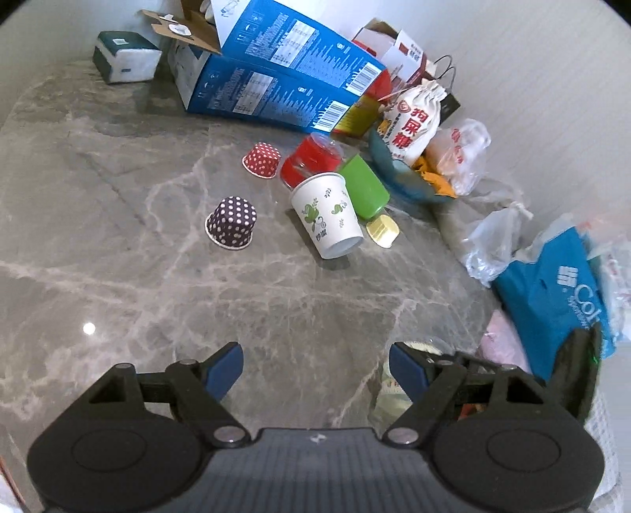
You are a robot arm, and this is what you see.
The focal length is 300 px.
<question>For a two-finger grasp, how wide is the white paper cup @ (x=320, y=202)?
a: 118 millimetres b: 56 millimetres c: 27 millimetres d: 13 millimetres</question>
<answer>b</answer>
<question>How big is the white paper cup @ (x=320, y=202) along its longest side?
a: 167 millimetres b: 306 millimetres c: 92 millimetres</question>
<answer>c</answer>
